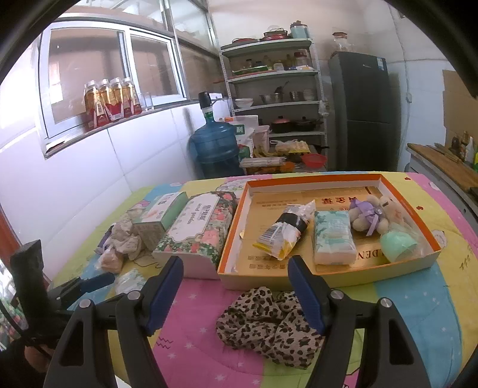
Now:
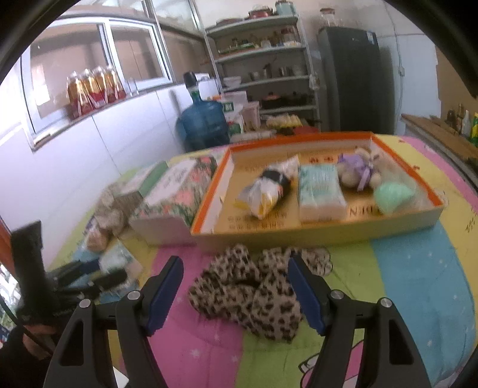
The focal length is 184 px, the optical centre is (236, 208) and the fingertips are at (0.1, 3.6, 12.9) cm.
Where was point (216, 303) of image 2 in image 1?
[243, 337]
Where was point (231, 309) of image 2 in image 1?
[256, 342]
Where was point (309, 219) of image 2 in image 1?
[323, 263]
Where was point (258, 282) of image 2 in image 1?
[280, 319]
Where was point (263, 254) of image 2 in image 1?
[284, 296]
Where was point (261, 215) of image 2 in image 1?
[281, 258]
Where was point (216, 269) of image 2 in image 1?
[242, 307]
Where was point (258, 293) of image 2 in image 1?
[279, 329]
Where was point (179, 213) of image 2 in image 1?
[206, 254]
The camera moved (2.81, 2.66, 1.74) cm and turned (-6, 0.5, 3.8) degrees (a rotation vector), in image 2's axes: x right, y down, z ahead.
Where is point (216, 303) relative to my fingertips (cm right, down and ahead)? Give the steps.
Same point in image 1: (243, 337)
Lens distortion: too large to triangulate
Estimated depth ≈ 13.0 cm
Right of the camera ≈ -1.6 cm
Down from the camera ≈ 7.5 cm
From the fingertips = (right, down, depth) − fingertips = (-1.6, 7.5, 13.0) − (0.1, 3.6, 12.9) = (-1.7, 3.9, 0.1) cm
Is that point where the fingertips would close? no
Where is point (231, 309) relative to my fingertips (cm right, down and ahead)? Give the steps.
Same point in image 1: (256, 342)
Lens distortion: too large to triangulate
Estimated depth ≈ 12.7 cm
Right of the camera ≈ -0.4 cm
Down from the camera ≈ 7.8 cm
From the fingertips = (right, down, depth) − fingertips = (-0.4, 7.8, 12.7) − (0.1, 3.6, 12.9) = (-0.5, 4.2, -0.2) cm
Is that point where the fingertips would close? no
